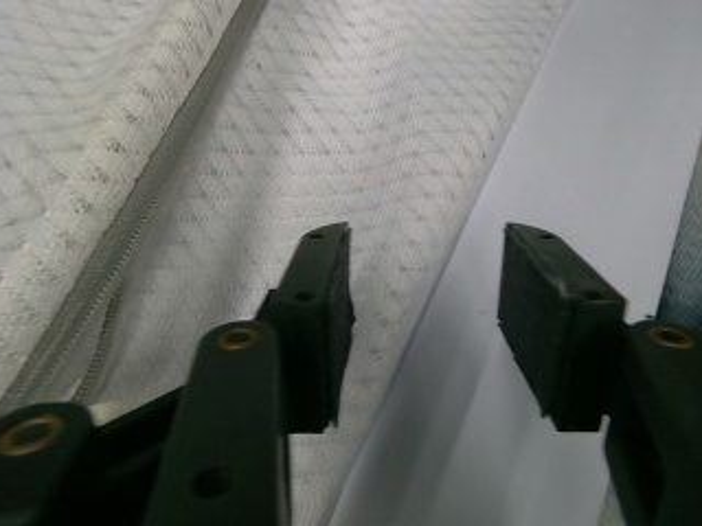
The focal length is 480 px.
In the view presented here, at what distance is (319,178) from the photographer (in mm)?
136

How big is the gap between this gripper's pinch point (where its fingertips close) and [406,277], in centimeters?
1.7

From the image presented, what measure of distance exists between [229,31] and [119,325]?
0.09m

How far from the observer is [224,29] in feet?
0.47

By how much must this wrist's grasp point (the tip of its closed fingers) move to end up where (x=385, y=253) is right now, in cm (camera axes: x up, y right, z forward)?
(0.5, -1.1, 1.7)

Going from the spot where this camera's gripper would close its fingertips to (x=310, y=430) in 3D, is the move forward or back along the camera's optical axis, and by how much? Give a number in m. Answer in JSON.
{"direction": "back", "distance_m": 0.029}

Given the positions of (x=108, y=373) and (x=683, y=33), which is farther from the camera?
(x=683, y=33)

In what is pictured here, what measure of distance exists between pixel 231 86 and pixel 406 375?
3.80 inches

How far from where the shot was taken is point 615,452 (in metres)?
0.07

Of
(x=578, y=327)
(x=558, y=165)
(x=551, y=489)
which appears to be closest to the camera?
(x=578, y=327)

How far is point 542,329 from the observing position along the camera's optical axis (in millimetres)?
80

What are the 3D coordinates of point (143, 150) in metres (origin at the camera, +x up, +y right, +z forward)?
(0.030, -0.055, 0.134)

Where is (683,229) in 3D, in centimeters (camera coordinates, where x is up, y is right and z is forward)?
(1.4, 14.0, 18.7)

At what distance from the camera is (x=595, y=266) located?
127mm

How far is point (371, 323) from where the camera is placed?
0.12 m

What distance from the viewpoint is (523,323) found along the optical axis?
0.290ft

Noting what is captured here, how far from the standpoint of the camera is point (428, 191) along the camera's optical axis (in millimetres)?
132

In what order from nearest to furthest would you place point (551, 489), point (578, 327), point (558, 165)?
point (578, 327), point (551, 489), point (558, 165)

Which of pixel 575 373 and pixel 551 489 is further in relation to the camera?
pixel 551 489

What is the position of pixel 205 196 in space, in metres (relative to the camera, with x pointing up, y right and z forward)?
(0.018, -0.039, 0.133)

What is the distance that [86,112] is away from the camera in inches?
5.46

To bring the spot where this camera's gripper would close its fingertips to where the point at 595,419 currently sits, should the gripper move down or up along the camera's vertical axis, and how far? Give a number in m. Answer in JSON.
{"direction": "down", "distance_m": 0.024}

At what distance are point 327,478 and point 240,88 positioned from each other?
0.11 meters

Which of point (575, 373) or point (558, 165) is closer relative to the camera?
point (575, 373)

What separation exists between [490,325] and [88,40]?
0.475ft

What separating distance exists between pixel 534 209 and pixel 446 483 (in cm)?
7.7

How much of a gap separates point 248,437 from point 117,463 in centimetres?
2.6
